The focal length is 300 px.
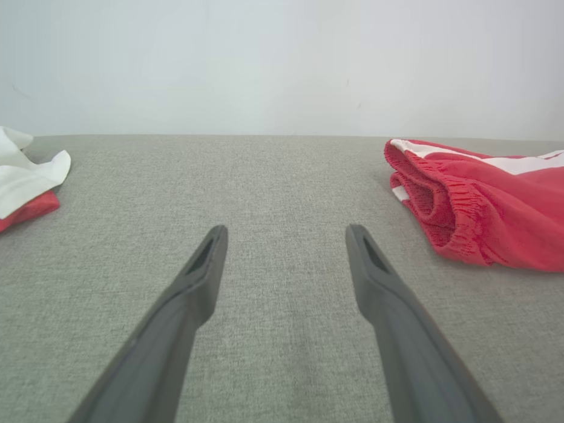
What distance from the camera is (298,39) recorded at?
49.6 cm

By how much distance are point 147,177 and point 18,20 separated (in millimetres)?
399

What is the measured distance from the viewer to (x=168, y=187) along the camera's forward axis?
272 mm

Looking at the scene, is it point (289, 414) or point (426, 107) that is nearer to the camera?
point (289, 414)

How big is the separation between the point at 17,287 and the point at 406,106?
625 millimetres

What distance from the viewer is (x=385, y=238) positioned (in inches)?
8.88

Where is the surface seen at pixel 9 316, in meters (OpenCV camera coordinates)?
(-0.159, 0.061, 0.164)

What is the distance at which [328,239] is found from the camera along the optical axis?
0.221 metres

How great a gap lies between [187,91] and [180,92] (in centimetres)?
1.4

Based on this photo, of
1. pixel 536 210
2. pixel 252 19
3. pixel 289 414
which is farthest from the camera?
pixel 252 19

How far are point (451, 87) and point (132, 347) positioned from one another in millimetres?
672

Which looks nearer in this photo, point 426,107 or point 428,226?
point 428,226

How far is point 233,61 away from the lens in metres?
0.503

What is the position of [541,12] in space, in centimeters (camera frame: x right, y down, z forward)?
(45.8, -35.3, 50.6)

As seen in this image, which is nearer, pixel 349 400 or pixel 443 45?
pixel 349 400

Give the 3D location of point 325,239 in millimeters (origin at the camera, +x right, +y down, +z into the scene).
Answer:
(33, 21, 221)

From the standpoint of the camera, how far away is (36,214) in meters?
0.228

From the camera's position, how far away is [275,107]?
55.3cm

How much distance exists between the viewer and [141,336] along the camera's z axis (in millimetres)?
66

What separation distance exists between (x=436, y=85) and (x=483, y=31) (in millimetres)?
111

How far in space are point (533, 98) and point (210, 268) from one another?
2.554 ft

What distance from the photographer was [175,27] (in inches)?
18.41

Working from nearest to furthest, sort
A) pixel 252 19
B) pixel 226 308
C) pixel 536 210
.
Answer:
1. pixel 226 308
2. pixel 536 210
3. pixel 252 19
